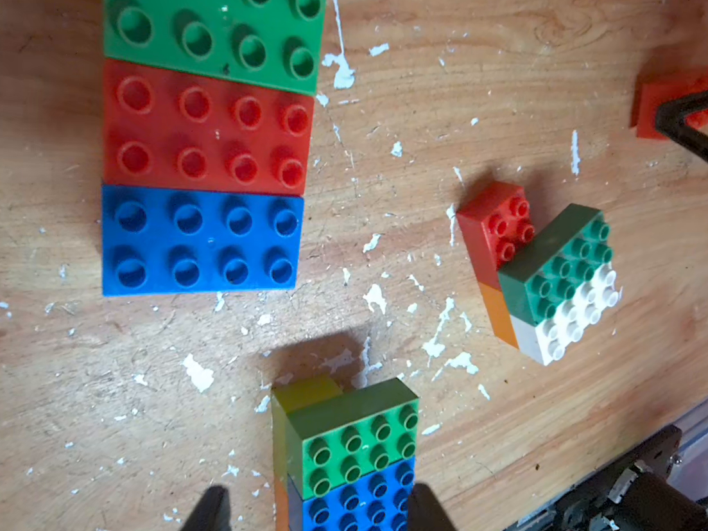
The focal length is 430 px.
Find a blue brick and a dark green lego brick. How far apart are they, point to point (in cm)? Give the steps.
Blue brick: pixel (180, 239), depth ≈ 13.6 cm
Dark green lego brick: pixel (214, 14), depth ≈ 12.3 cm
Offset across the image ≈ 6.1 cm
Depth offset = 13.6 - 12.3 = 1.3 cm
Total distance = √(offset across the image² + depth offset²) = √(6.1² + 1.3²) = 6.2 cm
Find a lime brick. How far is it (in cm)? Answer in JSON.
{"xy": [346, 437], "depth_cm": 19.3}
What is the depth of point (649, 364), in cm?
40.7
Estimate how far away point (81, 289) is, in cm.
16.4
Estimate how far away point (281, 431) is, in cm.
21.1
